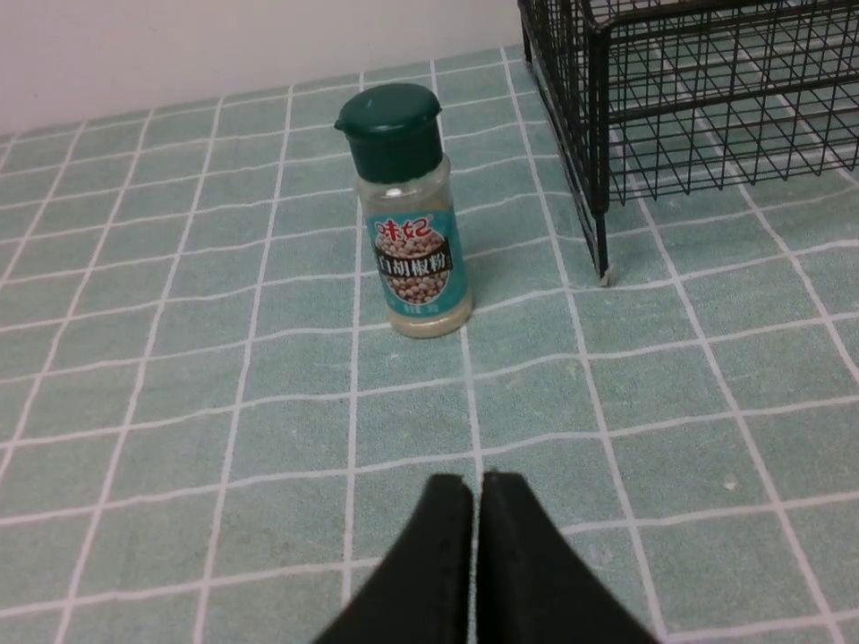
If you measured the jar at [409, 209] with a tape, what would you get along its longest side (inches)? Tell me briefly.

Best guess, 4.1 inches.

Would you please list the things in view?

A seasoning bottle, a black wire mesh structure, a checked cloth surface and part of a dark gripper.

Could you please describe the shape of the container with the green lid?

It is roughly cylindrical.

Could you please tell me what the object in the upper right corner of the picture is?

It is a black wire mesh basket or rack.

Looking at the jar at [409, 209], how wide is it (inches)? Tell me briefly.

Around 1.3 inches across.

